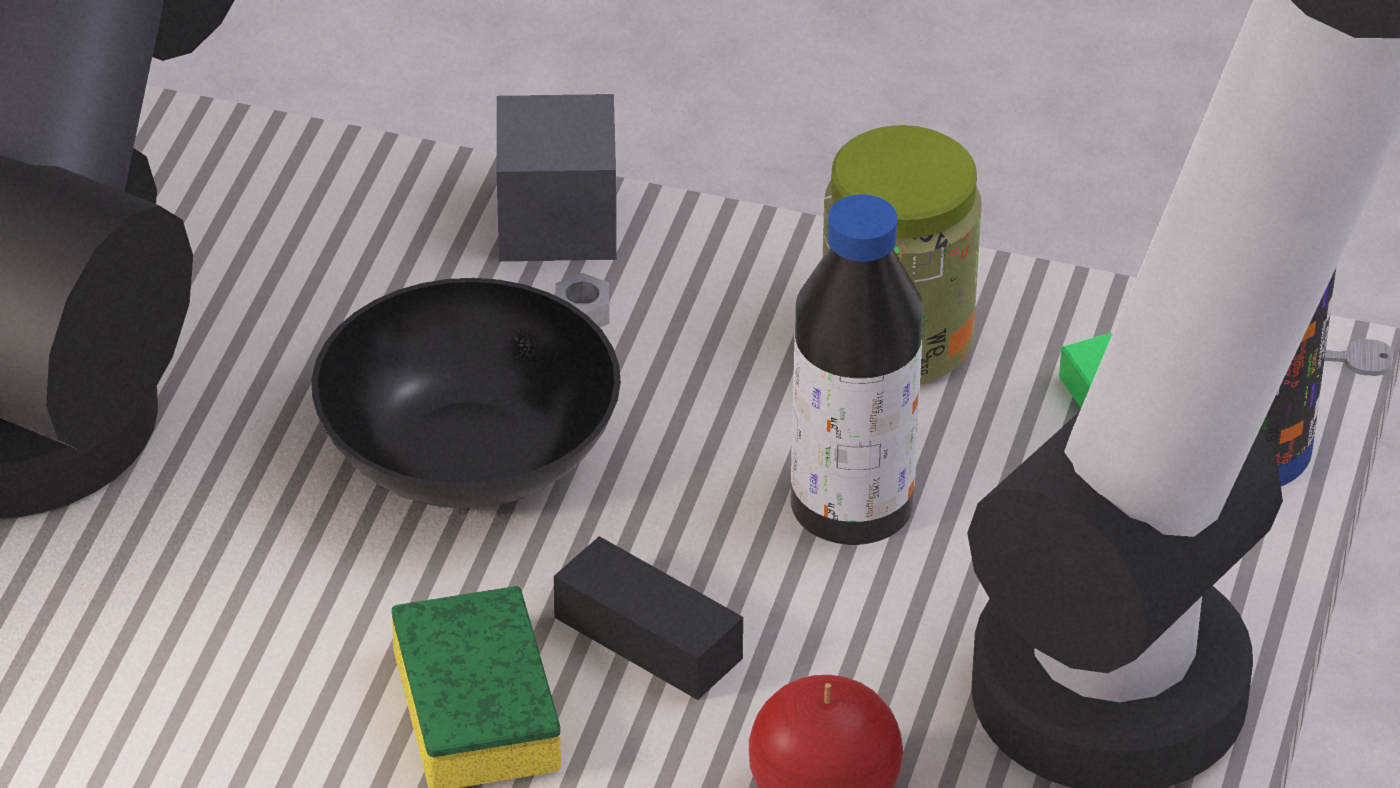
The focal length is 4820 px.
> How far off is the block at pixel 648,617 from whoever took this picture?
2.14 m
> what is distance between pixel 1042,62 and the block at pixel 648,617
1.63 m
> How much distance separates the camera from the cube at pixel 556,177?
2.32 m
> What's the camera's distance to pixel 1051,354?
2.30 m
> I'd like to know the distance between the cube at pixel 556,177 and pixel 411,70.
1.39 m
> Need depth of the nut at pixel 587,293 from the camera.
2.32 m
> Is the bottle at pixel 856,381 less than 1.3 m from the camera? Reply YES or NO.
NO
